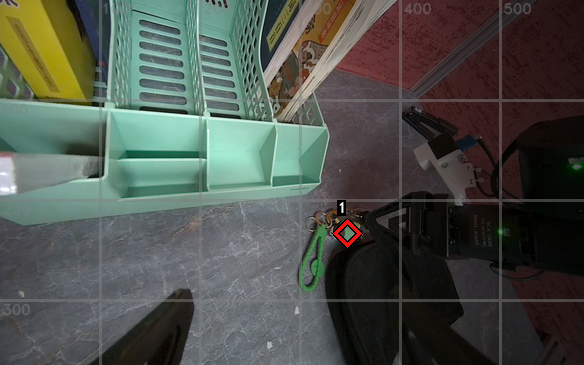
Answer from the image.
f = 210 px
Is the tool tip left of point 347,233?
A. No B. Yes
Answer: B
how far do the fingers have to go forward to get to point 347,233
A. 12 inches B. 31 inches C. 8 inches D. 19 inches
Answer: C
